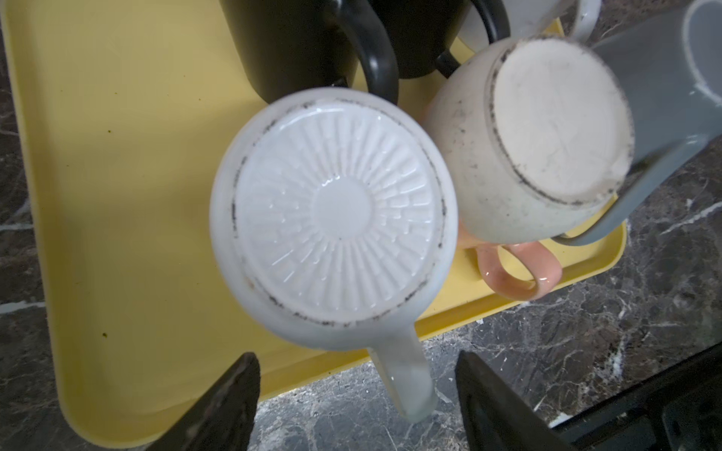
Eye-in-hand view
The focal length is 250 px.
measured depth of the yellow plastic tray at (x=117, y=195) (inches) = 6.0
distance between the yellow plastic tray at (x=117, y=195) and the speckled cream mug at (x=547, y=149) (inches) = 8.9
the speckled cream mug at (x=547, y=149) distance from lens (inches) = 3.9
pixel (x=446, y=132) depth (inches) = 4.2
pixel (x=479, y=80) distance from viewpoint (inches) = 3.8
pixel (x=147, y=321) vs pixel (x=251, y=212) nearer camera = pixel (x=251, y=212)
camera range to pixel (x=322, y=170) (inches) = 3.4
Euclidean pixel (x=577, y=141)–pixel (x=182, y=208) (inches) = 8.2
